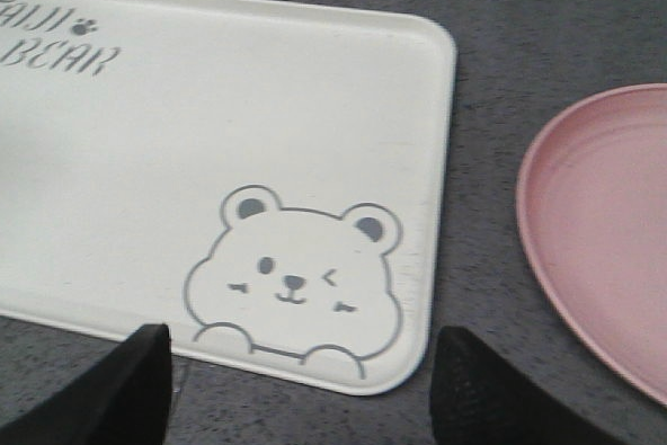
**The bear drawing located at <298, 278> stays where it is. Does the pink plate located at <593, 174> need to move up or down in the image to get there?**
Down

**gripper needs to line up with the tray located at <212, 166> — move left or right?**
Left

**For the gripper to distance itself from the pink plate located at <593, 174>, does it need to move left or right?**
Left

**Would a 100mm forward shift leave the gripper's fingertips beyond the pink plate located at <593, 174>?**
No

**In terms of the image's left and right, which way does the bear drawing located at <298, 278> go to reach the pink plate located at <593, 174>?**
Right

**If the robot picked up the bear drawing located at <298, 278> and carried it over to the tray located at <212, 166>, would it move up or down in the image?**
Up

